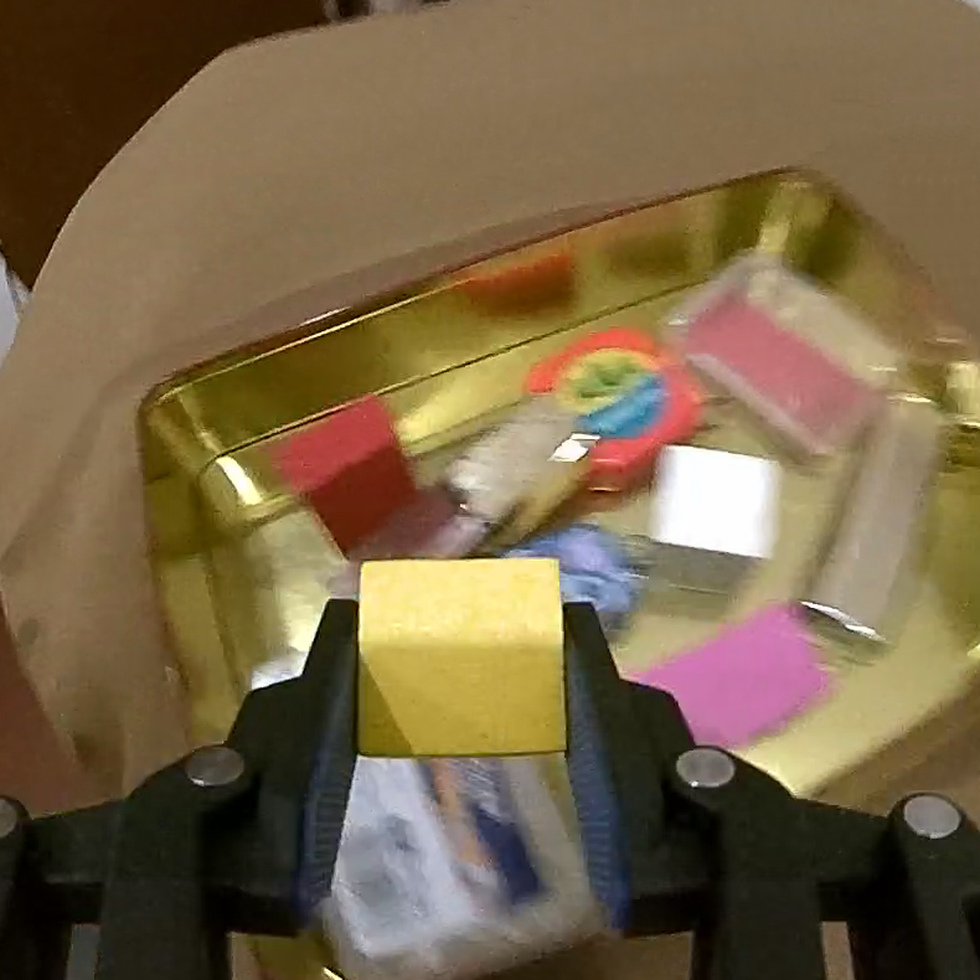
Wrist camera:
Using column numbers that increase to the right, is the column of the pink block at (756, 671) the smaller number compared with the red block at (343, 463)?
no
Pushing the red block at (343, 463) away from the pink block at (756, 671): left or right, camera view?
left
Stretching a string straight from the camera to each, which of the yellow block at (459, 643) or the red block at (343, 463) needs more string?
the red block
